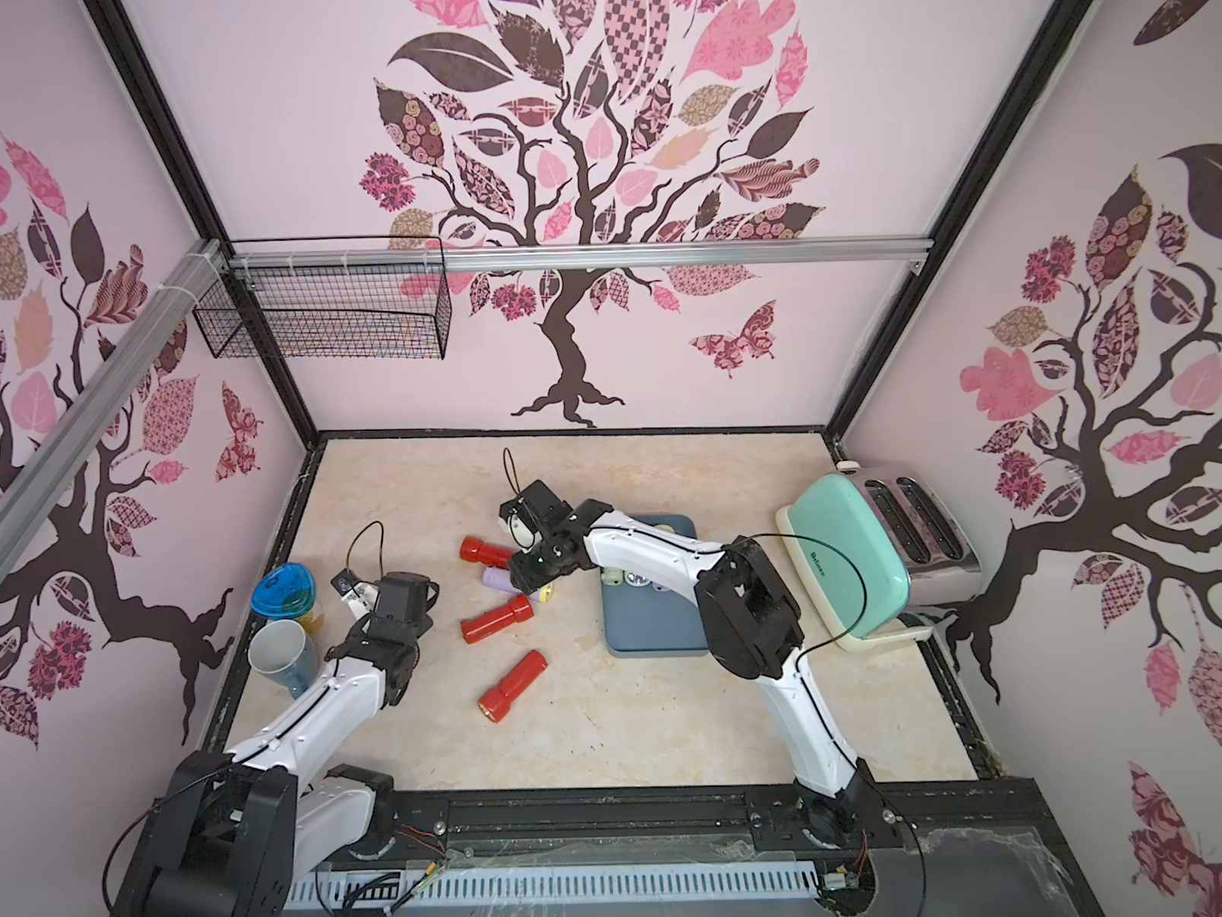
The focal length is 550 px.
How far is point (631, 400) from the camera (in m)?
1.231
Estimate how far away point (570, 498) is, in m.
1.122
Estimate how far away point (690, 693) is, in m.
0.875
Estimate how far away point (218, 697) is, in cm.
92.0
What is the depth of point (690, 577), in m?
0.588
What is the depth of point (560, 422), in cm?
125.9
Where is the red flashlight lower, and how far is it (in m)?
(493, 707), 0.822 m
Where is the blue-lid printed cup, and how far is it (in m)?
(286, 590), 0.879 m
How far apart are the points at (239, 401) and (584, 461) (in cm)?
67.5
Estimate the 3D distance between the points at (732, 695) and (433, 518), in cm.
62.2
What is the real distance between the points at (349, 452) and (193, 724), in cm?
57.9
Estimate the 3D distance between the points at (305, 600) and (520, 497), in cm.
38.3
